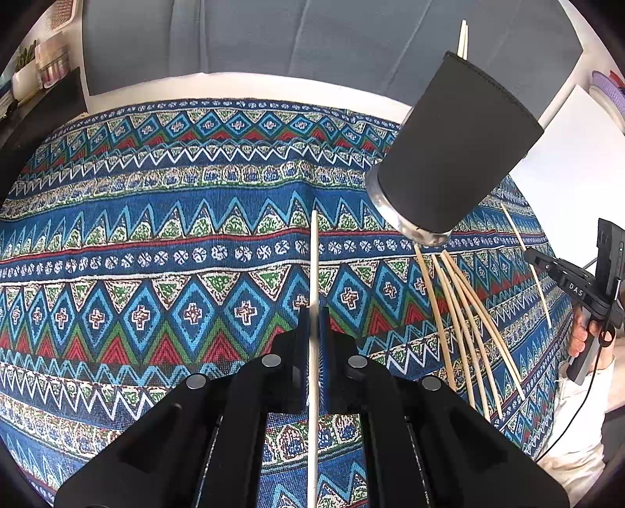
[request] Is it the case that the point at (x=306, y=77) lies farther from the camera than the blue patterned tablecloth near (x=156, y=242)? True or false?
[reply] True.
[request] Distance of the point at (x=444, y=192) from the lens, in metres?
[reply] 0.176
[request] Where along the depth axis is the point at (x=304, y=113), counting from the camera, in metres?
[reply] 0.274
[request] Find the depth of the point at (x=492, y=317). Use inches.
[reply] 8.1
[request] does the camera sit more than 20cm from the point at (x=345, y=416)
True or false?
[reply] False.
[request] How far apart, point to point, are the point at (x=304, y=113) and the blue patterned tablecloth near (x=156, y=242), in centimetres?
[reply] 23.8
